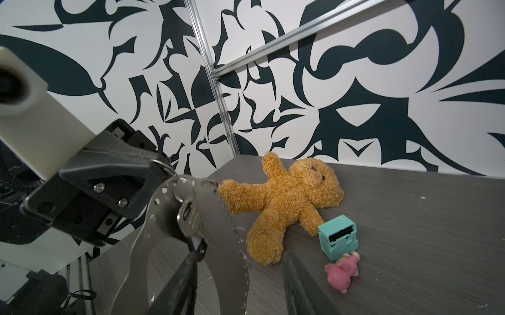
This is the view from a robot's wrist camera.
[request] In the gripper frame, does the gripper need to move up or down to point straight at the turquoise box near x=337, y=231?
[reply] It's down.
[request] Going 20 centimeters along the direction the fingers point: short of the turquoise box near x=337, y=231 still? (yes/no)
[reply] no
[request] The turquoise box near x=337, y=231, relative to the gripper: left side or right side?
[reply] Right, that's it.
